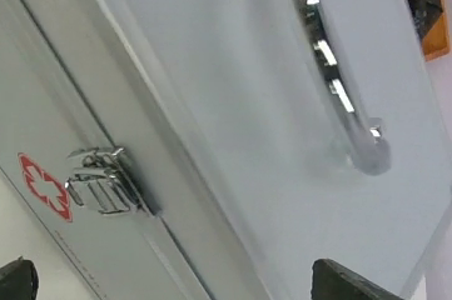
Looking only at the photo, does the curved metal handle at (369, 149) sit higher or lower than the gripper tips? higher
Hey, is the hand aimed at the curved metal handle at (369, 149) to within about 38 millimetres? no
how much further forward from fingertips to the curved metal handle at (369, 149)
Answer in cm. approx. 4.5 centimetres
